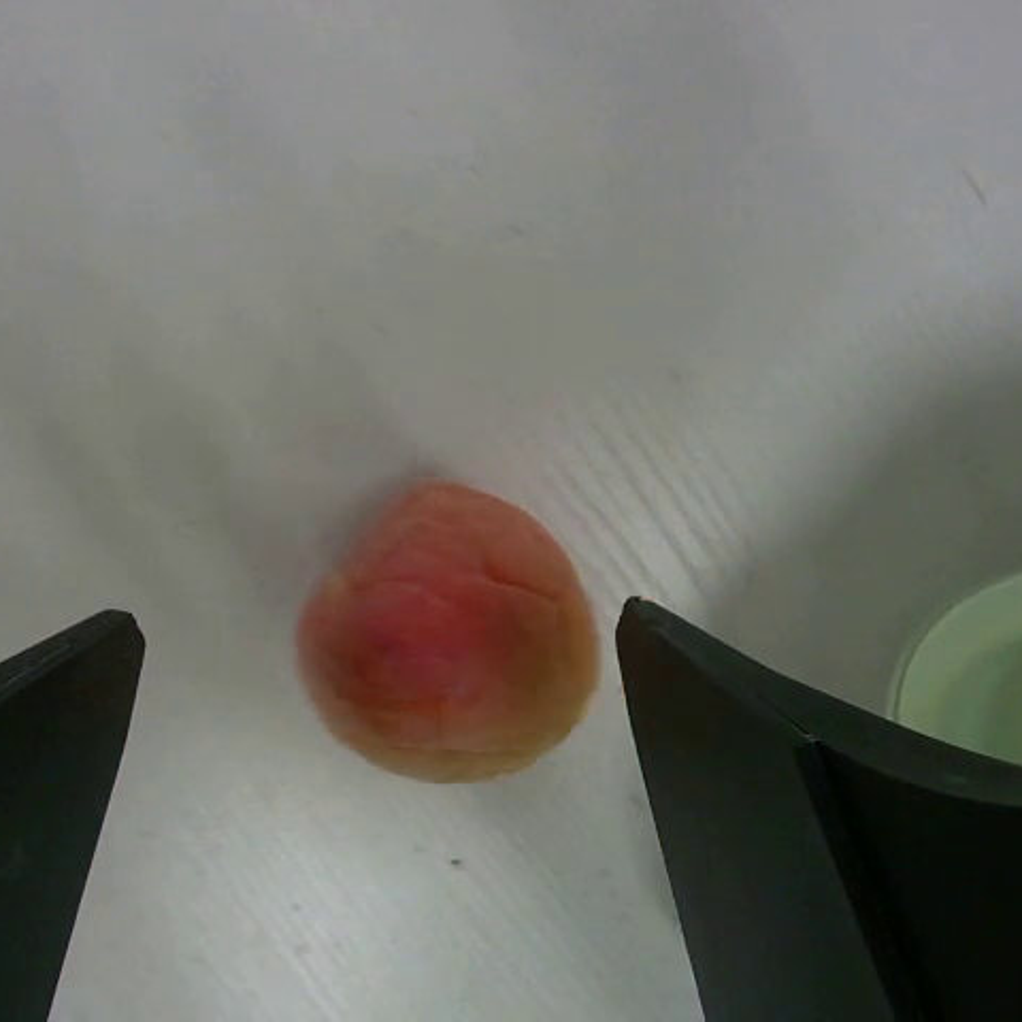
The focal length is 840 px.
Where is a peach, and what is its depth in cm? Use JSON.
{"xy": [450, 633], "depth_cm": 17.4}
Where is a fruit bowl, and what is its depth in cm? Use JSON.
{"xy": [999, 658], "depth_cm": 18.5}
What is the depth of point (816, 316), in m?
0.206
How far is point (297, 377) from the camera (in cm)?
21.1
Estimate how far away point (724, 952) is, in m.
0.100
